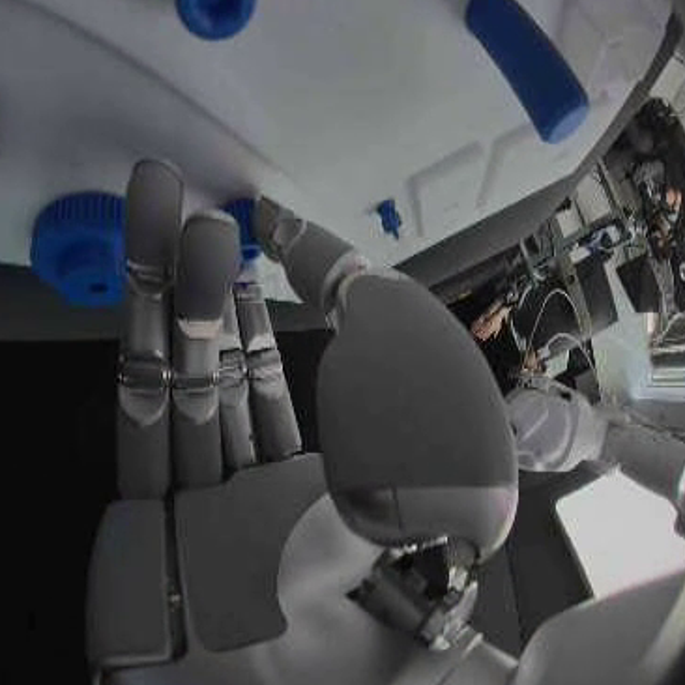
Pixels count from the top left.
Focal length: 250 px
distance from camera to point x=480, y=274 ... 119.8 cm.
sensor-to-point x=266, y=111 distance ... 6.8 cm.
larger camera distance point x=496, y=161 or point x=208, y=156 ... Point x=496, y=161.
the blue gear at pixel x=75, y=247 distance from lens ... 5.8 cm.
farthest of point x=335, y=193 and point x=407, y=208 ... Point x=407, y=208.
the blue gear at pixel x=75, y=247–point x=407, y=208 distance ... 20.0 cm.
